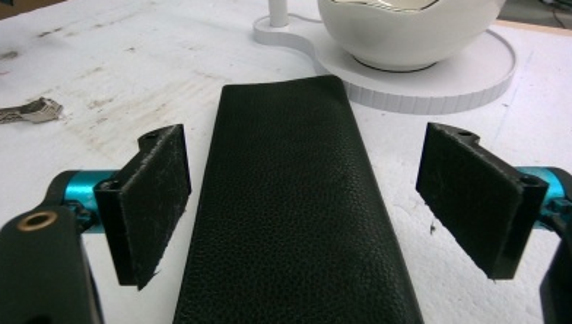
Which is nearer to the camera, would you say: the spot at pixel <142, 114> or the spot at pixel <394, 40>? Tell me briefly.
The spot at pixel <394, 40>, I think.
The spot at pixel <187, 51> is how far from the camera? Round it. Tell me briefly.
Somewhere near 34 cm.
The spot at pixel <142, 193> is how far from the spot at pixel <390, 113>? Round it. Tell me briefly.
~20 cm
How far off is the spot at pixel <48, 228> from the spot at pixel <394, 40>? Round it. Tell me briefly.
Looks like 22 cm.
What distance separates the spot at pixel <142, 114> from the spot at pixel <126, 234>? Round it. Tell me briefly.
Close to 21 cm.
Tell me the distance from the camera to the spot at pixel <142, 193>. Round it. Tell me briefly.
Maybe 8 cm.
